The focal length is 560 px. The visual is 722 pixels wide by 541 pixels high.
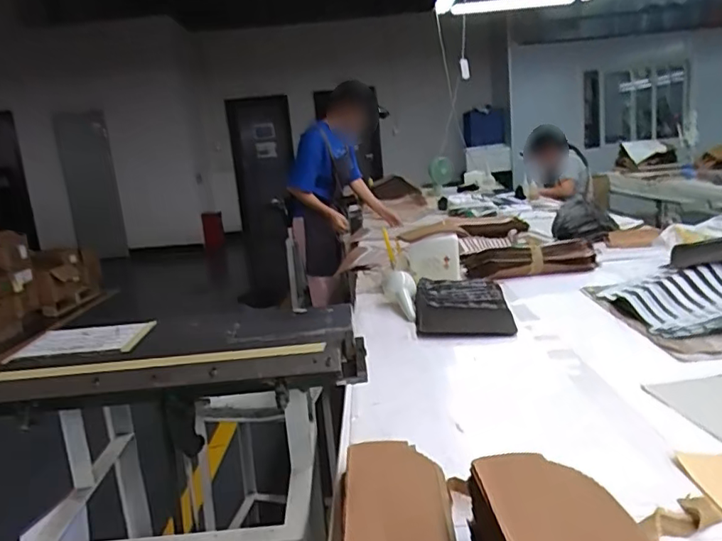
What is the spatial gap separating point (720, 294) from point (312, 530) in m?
0.992

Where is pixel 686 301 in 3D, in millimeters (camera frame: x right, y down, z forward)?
(726, 69, 1245)

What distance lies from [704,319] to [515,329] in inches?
15.10

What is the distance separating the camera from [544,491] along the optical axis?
1.747 feet

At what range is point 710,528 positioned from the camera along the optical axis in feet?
2.056

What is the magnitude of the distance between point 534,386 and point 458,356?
17.4 centimetres

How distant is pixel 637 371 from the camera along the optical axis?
101.7 centimetres

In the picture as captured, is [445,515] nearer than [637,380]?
Yes

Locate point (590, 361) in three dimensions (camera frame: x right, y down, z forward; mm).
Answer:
(441, 176, 1075)

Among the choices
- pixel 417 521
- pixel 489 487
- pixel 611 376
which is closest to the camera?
pixel 489 487

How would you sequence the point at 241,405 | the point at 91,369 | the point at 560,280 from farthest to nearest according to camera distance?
the point at 560,280 > the point at 241,405 > the point at 91,369

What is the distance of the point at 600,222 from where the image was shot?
2.258 m

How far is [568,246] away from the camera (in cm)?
173.5

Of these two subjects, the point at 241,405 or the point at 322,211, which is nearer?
the point at 241,405

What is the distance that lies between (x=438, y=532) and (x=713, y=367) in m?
0.716

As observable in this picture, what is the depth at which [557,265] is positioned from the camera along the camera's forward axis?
67.59 inches

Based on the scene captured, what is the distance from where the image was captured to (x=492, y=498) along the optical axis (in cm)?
52.7

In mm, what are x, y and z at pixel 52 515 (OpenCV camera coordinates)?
(-492, 392, 894)

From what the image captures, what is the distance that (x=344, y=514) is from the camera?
2.127ft

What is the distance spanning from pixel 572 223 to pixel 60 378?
6.288 feet

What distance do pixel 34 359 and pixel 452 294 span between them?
3.160 feet

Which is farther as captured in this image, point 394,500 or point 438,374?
point 438,374

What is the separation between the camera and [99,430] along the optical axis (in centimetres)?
110.9
